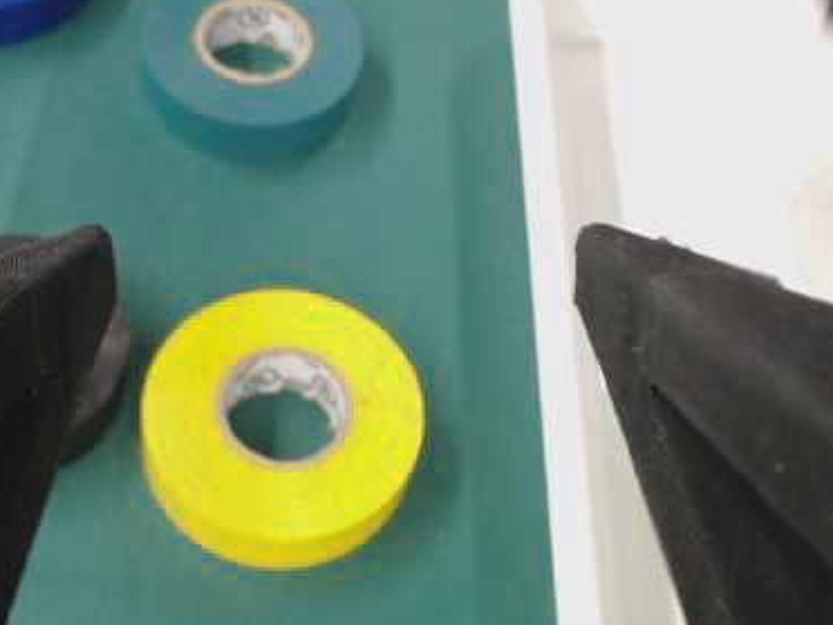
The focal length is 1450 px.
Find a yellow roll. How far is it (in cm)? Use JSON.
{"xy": [254, 509], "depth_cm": 36.3}
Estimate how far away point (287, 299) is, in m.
0.402
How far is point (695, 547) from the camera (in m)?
0.125
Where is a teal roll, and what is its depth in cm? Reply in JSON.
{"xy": [254, 52], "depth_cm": 47.9}
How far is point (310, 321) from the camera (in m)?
0.399
